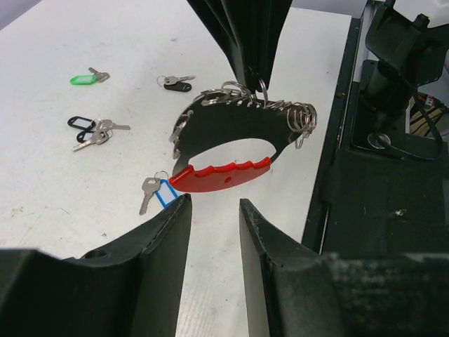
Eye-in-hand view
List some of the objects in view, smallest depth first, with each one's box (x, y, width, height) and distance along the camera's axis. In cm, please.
- key with black tag: [163, 81, 29, 11], 46.1 cm
- key with green tag: [70, 67, 40, 18], 48.1 cm

